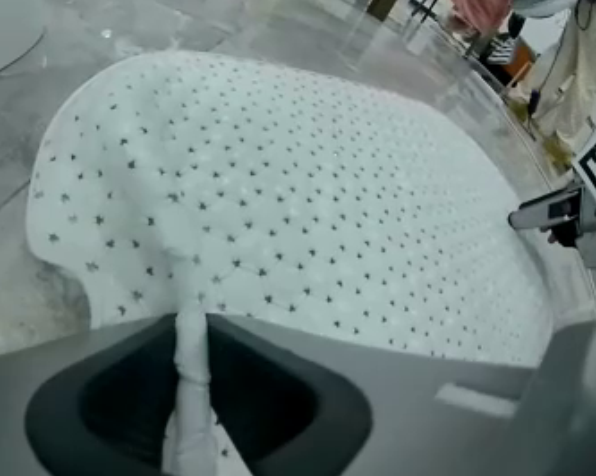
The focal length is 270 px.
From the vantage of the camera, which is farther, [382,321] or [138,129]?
[382,321]

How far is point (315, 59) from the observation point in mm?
316

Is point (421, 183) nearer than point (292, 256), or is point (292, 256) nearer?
point (292, 256)

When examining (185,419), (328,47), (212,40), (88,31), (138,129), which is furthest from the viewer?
(328,47)

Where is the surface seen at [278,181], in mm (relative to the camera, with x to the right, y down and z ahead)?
(-11, -33, 160)

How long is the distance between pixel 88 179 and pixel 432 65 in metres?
0.91

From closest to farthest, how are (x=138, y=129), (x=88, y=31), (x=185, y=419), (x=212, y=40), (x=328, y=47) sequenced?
(x=185, y=419) < (x=138, y=129) < (x=88, y=31) < (x=212, y=40) < (x=328, y=47)

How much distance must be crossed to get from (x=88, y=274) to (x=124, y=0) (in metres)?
0.33

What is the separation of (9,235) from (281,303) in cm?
13.9

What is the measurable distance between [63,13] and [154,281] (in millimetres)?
296

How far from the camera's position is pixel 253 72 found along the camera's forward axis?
0.21 meters

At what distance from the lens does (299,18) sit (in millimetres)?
388

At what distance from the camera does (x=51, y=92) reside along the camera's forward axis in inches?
4.35

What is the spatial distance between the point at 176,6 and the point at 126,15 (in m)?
0.08

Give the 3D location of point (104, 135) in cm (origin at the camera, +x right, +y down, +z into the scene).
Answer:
(-10.0, -5.4, 11.1)

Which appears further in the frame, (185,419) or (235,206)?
(235,206)

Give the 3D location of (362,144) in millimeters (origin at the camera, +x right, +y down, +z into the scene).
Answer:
(57, -76, 227)

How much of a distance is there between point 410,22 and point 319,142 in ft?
5.34

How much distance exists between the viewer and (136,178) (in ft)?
0.38

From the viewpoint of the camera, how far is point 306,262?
0.510 feet

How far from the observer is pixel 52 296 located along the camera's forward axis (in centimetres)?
8.3

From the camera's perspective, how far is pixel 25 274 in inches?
3.05

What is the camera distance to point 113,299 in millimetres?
105
